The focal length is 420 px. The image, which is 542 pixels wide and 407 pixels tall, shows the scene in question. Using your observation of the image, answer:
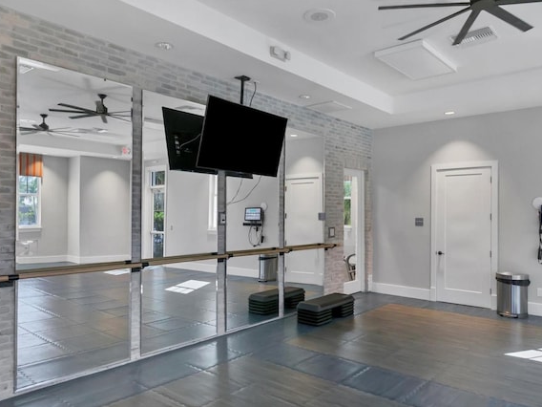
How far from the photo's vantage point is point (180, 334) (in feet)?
16.0

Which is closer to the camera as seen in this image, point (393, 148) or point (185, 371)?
point (185, 371)

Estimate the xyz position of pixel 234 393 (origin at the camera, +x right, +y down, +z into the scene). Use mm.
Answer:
(-308, 1593, 3531)

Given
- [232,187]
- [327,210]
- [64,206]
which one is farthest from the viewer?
[327,210]

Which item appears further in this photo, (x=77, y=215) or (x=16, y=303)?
(x=77, y=215)

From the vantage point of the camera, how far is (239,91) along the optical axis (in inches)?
216

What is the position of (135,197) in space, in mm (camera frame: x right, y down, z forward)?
(-1401, -64, 4372)

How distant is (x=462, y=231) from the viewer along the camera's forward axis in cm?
707

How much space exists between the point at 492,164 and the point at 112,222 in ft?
19.2

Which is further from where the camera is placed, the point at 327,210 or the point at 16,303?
the point at 327,210

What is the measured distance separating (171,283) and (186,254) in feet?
1.25

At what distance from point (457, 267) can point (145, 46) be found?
593 centimetres

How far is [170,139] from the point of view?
15.1 ft

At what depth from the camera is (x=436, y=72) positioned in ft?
18.2

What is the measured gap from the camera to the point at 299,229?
6527 mm

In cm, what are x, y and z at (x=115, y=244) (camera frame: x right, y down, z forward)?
(-154, 40, 419)

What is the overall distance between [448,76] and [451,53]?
35.4 inches

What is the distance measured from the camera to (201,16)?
3.96 metres

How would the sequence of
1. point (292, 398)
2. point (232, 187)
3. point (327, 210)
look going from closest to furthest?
point (292, 398) → point (232, 187) → point (327, 210)

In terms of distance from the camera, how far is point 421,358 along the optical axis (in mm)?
4377

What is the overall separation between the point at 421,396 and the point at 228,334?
8.13ft

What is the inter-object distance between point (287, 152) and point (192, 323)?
277cm

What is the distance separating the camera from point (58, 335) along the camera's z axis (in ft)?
14.1
